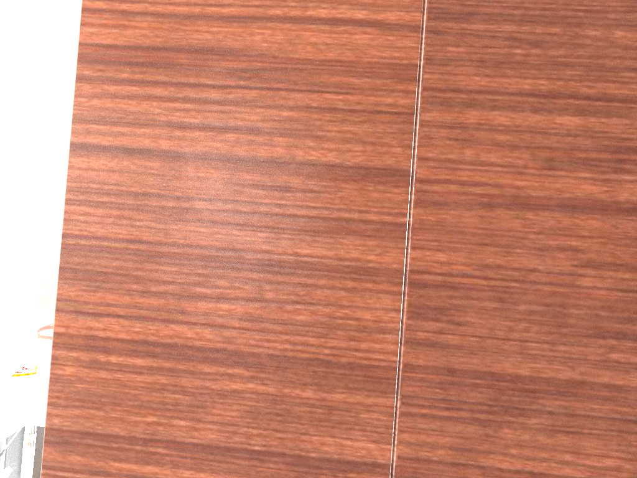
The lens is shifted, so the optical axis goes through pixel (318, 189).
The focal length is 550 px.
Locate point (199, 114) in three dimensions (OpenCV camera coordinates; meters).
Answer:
(-0.17, -0.11, 0.79)

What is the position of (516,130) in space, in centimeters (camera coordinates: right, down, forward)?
(27, -8, 75)

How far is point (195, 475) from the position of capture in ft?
2.53

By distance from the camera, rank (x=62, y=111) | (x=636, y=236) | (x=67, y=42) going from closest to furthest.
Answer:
(x=636, y=236) < (x=67, y=42) < (x=62, y=111)

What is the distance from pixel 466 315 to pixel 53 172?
500cm

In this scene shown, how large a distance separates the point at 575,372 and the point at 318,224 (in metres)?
0.40

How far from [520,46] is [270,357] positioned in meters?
0.55

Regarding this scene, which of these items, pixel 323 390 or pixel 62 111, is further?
pixel 62 111

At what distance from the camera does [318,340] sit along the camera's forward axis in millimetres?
763

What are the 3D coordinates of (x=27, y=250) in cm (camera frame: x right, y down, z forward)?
(-265, 55, 499)

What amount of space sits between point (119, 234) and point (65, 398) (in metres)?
0.25

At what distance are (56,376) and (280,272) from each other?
36cm

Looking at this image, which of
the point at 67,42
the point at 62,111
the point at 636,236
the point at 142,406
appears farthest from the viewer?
the point at 62,111

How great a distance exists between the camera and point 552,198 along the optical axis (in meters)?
0.74

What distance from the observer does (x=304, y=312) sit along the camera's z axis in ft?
2.51

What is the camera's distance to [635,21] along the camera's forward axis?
0.74 m

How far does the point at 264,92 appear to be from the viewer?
782 millimetres

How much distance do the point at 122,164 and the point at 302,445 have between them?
0.47 m

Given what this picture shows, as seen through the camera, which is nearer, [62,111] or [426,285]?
[426,285]

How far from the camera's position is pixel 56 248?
16.3 ft

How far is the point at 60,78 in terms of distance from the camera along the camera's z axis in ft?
16.4

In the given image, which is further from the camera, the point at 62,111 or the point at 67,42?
the point at 62,111

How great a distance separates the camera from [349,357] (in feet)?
2.49
